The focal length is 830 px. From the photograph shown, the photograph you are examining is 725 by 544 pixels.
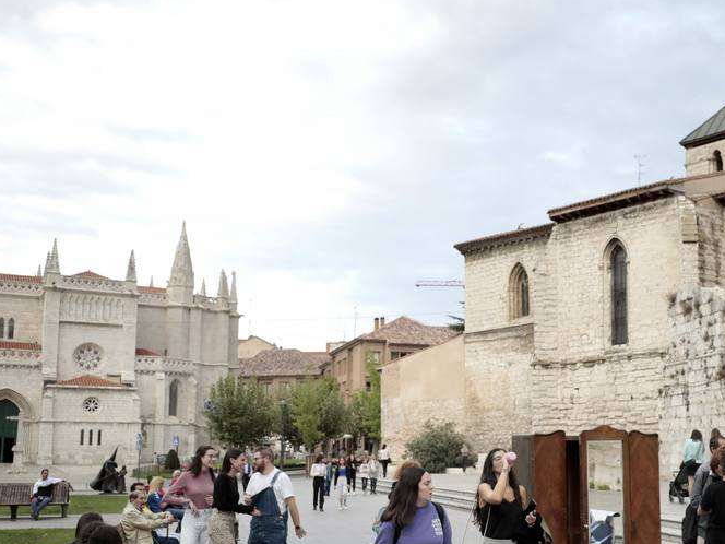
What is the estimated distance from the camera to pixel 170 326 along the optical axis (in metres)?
73.5

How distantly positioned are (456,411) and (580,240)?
12.6 m

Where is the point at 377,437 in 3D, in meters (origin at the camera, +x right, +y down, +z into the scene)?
(1.16, 12.44, 61.78)

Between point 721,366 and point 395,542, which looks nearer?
point 395,542

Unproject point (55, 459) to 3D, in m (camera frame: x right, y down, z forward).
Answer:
(-22.12, 13.83, 63.41)

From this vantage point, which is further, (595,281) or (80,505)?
(595,281)

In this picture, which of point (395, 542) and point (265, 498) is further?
point (265, 498)

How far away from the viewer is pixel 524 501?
20.0ft

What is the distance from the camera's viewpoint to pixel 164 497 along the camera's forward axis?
10595 millimetres

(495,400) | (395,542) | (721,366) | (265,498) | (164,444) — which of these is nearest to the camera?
(395,542)

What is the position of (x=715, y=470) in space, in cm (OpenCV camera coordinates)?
(329, 184, 723)

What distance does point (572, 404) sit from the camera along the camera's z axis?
3035 cm

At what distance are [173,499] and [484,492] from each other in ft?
16.2

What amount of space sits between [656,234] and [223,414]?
113 feet

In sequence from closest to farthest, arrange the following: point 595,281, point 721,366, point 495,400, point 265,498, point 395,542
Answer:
point 395,542 < point 265,498 < point 721,366 < point 595,281 < point 495,400

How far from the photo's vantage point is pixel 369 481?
30.3m

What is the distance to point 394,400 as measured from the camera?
4392 centimetres

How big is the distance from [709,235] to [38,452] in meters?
52.2

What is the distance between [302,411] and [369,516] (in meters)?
37.5

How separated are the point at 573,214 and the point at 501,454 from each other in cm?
2673

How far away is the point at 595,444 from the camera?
7.16 m

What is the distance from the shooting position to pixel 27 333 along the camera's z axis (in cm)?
7025

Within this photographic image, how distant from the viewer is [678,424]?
22424mm
